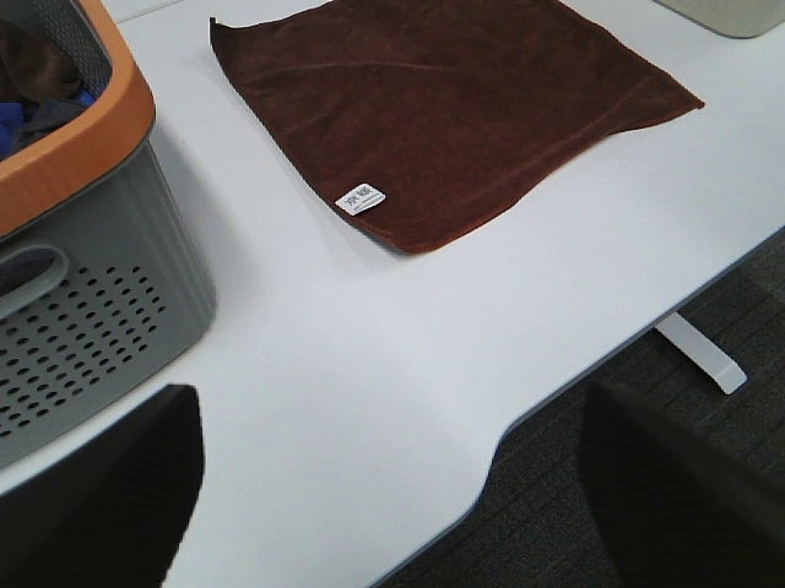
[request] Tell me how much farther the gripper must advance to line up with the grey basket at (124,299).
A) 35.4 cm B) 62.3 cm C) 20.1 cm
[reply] C
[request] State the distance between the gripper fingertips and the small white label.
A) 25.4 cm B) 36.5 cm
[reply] B
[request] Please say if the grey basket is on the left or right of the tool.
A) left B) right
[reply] A
